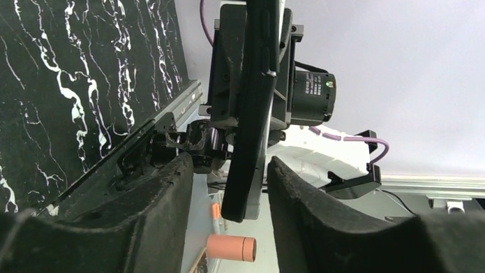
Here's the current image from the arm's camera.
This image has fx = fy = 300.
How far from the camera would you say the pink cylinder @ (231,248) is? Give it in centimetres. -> About 83.4 cm.
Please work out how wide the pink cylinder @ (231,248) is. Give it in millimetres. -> About 61 mm.
